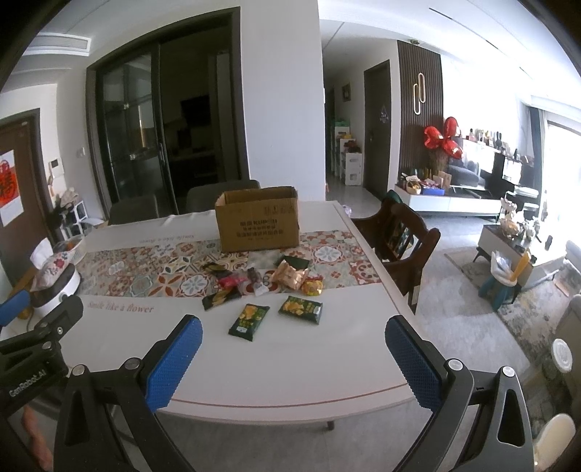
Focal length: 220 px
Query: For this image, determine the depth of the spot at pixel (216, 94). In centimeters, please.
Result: 143.5 centimeters.
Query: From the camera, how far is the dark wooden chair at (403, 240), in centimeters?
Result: 77.4 centimeters.
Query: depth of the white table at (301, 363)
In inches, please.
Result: 13.5 inches.
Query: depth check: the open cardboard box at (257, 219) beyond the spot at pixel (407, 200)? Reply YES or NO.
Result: NO.
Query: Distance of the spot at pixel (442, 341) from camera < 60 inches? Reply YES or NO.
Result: YES.
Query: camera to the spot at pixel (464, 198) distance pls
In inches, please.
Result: 87.6 inches.
